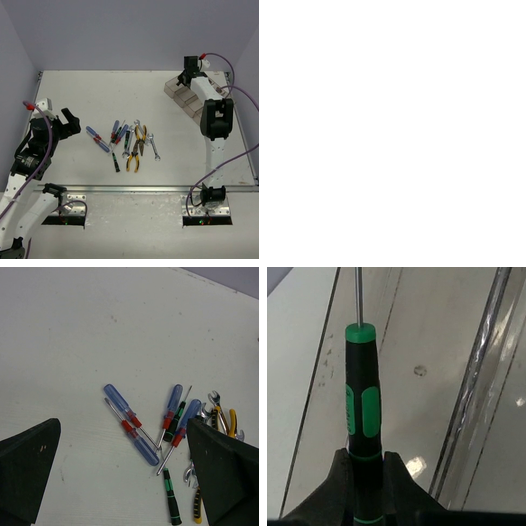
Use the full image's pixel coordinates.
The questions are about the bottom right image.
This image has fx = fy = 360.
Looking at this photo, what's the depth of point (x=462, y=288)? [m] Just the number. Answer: 0.218
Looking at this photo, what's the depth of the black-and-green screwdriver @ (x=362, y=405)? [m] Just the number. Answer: 0.127
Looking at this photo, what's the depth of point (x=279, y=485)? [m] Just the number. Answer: 0.268
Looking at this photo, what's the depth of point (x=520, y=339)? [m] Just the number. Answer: 0.208
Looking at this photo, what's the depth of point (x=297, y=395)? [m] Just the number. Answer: 0.263
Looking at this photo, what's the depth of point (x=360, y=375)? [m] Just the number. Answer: 0.123
